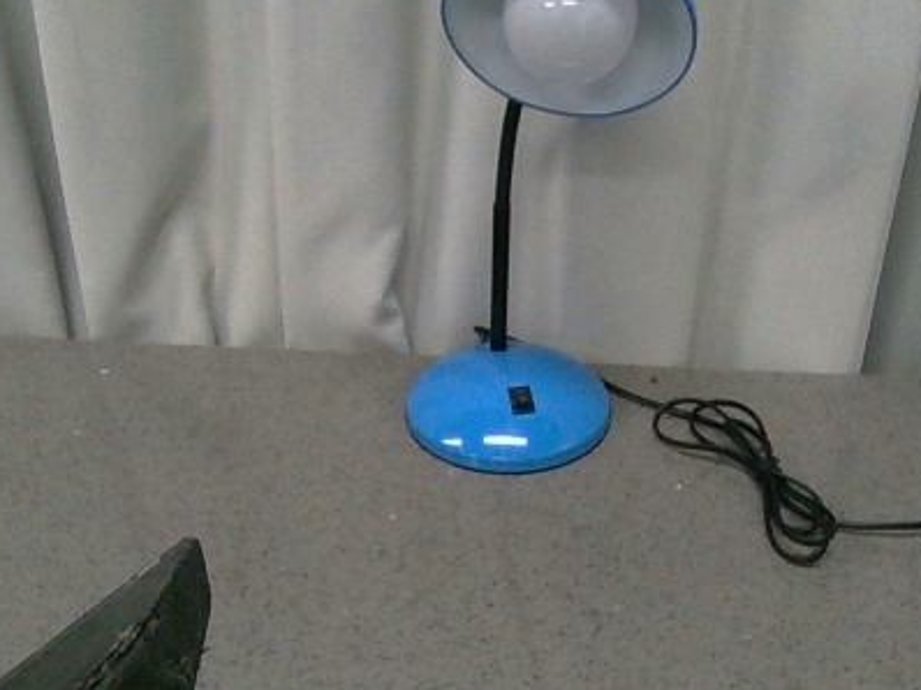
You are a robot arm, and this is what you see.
I'm teleoperating. How do I nudge the gripper in its own frame to get to the blue desk lamp?
Answer: 0.8 in to the right; 0.2 in up; 13.1 in forward.
